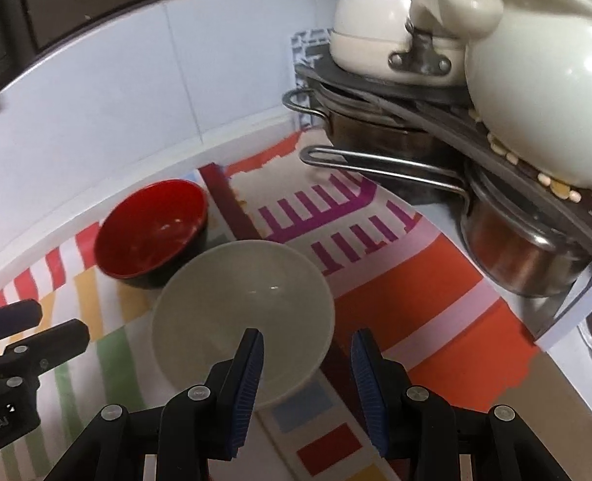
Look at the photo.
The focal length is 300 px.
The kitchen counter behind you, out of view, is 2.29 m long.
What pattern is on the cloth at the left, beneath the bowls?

Coloured stripes

Find the distance between the spot at pixel (330,84) and the camera. I need it in mm. No need to be exact.

About 276 mm.

Estimate the distance that separates the white bowl at (243,310) and the spot at pixel (302,291). I need it in mm. No need to be exact.

Roughly 55 mm.

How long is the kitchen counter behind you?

The kitchen counter behind you is 2.29 m long.

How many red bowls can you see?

One red bowl

distance from camera to the spot at pixel (220,309)? I need it in mm. No need to be exact.

The spot at pixel (220,309) sits about 233 mm away.

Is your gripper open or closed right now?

Your gripper is open.

Camera distance of the white bowl at (243,310)? I need it in mm. No need to be exact.

235 mm.

